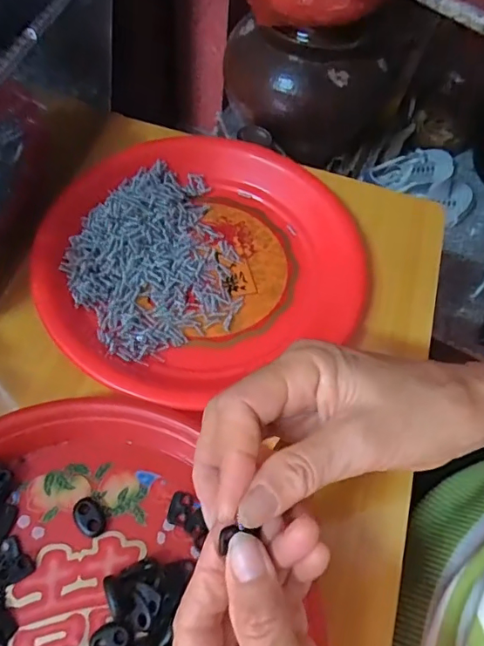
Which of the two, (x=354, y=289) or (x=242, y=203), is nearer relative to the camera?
(x=354, y=289)

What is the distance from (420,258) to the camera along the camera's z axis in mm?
419

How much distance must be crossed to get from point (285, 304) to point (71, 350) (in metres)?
0.152

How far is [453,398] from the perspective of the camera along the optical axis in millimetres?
218

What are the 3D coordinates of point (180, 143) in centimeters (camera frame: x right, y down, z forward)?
(-5.0, -14.6, 41.0)

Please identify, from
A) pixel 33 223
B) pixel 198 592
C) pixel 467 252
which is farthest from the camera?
pixel 467 252

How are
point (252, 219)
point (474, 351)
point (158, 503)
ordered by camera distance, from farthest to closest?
point (474, 351), point (252, 219), point (158, 503)

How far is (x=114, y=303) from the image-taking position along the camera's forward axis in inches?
13.94

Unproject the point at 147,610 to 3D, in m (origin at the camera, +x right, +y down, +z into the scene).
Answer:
(-0.048, 0.148, 0.261)

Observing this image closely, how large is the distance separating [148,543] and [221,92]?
973mm

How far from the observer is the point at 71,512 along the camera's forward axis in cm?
29.1

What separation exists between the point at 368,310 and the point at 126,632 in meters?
0.253

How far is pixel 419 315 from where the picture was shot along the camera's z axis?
38.9 cm

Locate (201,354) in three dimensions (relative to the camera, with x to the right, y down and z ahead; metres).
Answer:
(-0.028, 0.021, 0.346)

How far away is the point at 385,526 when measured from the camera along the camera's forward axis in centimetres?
31.2

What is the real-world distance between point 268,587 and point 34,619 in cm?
15.3

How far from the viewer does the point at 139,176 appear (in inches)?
15.80

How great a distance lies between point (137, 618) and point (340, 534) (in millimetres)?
126

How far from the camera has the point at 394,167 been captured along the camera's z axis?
99.3 centimetres

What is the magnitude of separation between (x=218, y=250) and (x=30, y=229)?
13.8cm

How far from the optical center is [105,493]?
0.297 metres

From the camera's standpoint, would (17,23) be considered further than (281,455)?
Yes

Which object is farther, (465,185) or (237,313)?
(465,185)
